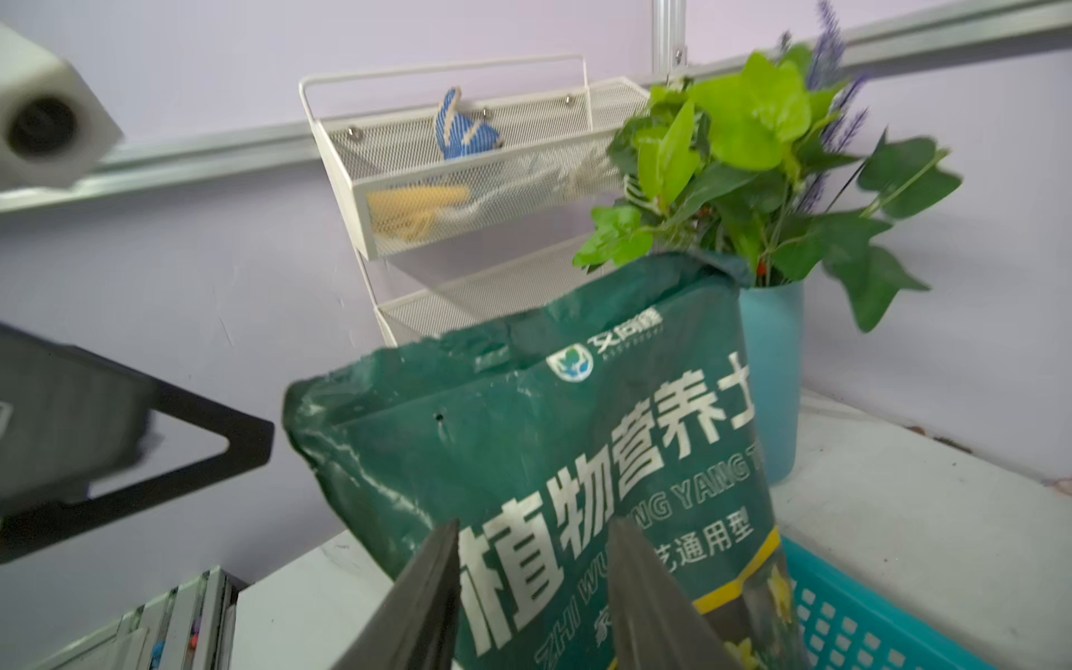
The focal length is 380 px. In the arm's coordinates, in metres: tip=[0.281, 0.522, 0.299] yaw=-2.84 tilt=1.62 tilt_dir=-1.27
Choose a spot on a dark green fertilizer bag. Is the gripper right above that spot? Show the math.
Dark green fertilizer bag: at (567, 415)
Going straight down, the gripper lands at: (554, 657)
Error right in the image ≈ 0.013 m
Error up in the image ≈ 0.044 m
Image right, in the arm's axes = (cos(yaw), sin(yaw)) = (cos(-2.84), sin(-2.84)) = (-0.955, -0.297)
Image up, in the arm's axes = (-sin(yaw), cos(yaw)) = (0.297, -0.955)
Move = error right · image right + error up · image up = 0.013 · (-0.955, -0.297) + 0.044 · (0.297, -0.955) = (0.001, -0.046) m
Target = tip + move = (0.281, 0.522) + (0.001, -0.046) = (0.282, 0.476) m
Length of the move = √(0.001² + (-0.046)²) = 0.046 m
Lined up (within 0.02 m)? 0.046 ≥ 0.02, so no
